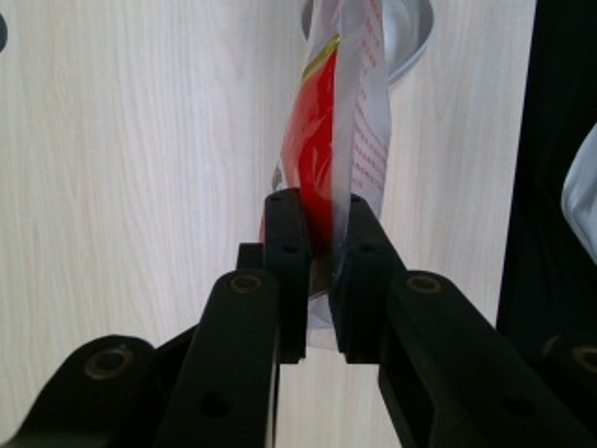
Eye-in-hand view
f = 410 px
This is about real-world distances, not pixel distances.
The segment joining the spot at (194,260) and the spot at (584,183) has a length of 38.0 centimetres.
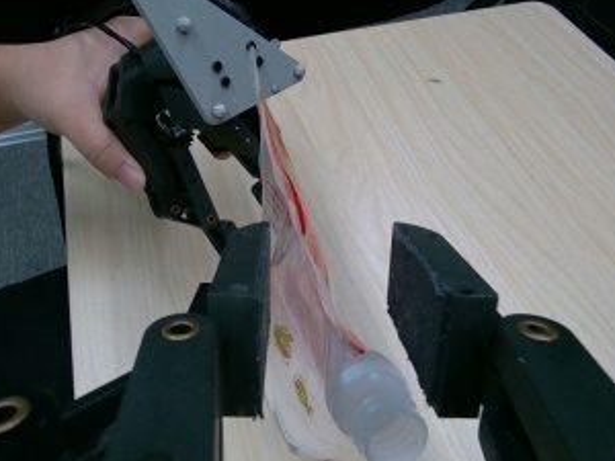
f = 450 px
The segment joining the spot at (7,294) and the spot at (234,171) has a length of 24.3 centimetres.
